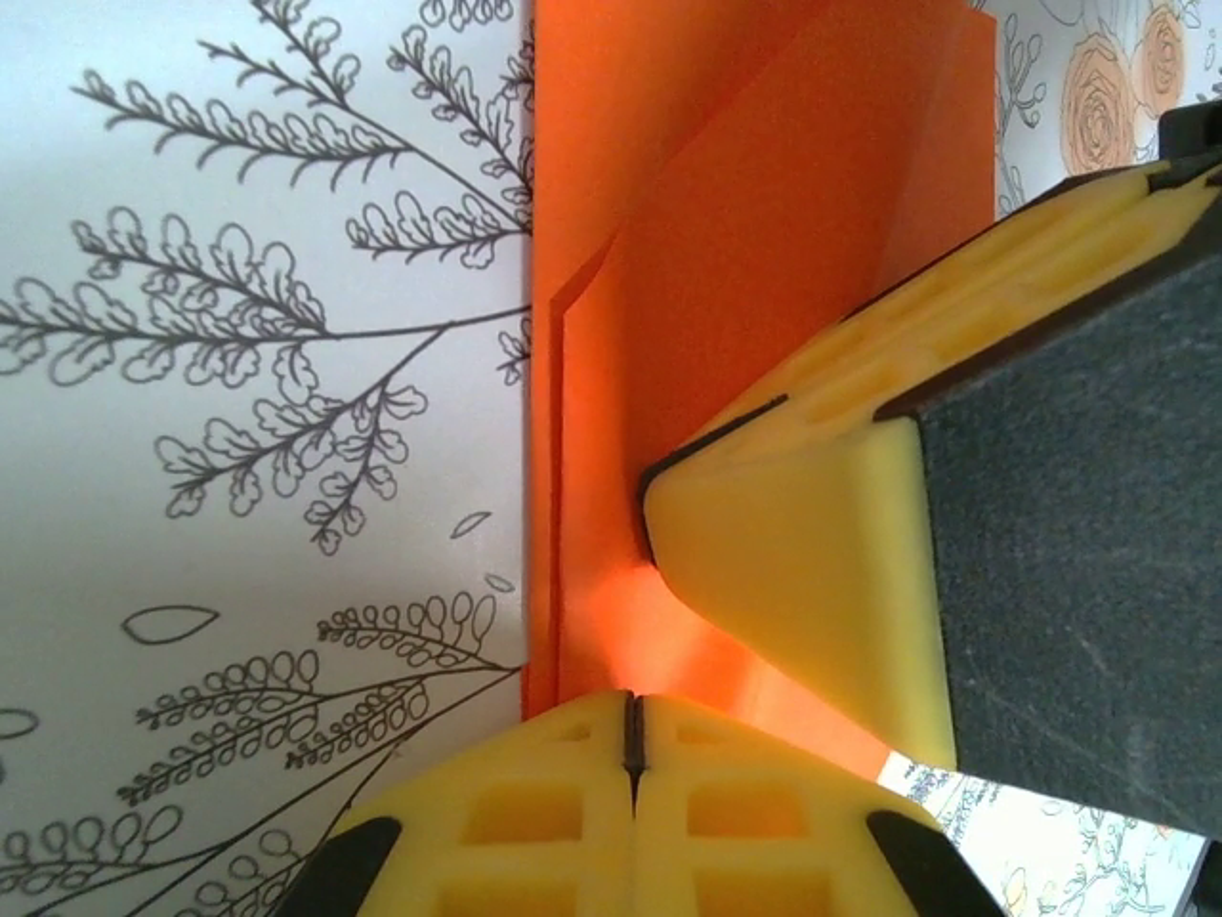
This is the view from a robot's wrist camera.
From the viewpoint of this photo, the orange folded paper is 9.8 cm away.
